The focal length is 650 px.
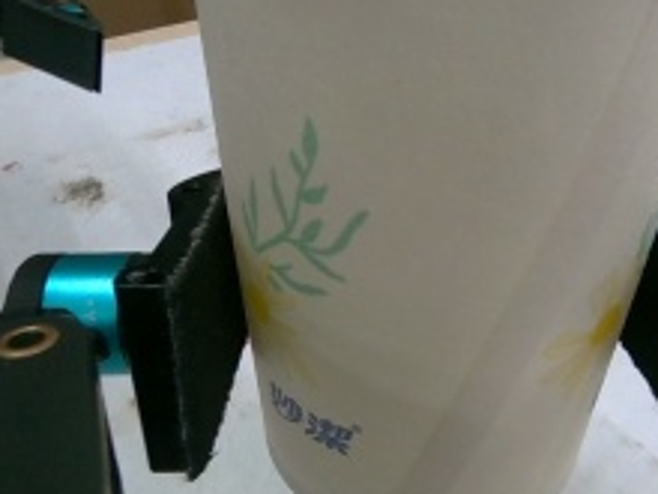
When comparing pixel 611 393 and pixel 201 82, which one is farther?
pixel 201 82

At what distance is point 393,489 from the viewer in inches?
3.19

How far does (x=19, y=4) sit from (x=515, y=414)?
0.216 m

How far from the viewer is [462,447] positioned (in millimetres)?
76

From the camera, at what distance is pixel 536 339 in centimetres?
6.9

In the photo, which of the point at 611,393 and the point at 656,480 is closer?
the point at 656,480

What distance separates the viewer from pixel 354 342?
7.1 centimetres

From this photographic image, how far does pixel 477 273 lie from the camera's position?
0.207 feet

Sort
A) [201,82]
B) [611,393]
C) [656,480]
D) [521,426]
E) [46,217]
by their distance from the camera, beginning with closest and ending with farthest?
[521,426]
[656,480]
[611,393]
[46,217]
[201,82]

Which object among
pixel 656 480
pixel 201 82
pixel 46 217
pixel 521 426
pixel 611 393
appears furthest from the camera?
pixel 201 82

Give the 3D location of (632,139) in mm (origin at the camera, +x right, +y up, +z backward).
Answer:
(29, 10, -59)

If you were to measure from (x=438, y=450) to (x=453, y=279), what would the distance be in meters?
0.025

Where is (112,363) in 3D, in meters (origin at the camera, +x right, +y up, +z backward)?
(-0.024, -0.013, -0.074)

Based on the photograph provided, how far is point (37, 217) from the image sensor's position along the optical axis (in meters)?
0.312

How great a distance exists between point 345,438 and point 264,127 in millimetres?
39

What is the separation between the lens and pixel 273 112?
0.208ft

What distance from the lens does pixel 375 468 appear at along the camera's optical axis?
0.262 ft

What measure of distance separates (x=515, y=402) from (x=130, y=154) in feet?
1.050

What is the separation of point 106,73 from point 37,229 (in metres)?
0.182

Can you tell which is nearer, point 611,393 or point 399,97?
point 399,97

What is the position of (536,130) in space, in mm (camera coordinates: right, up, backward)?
(18, 10, -56)

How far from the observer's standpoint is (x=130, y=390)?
8.91 inches
